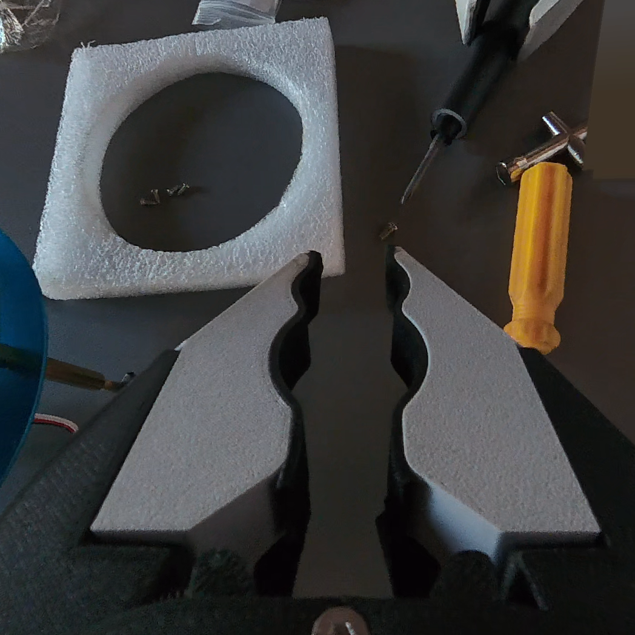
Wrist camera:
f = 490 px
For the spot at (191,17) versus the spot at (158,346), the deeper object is the spot at (191,17).
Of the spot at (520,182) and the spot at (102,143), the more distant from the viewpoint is the spot at (102,143).
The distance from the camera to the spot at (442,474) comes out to 0.071 m.
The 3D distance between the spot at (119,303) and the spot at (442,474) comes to 0.161 m.
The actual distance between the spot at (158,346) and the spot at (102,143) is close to 0.095 m.
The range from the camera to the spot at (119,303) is 0.198 m.
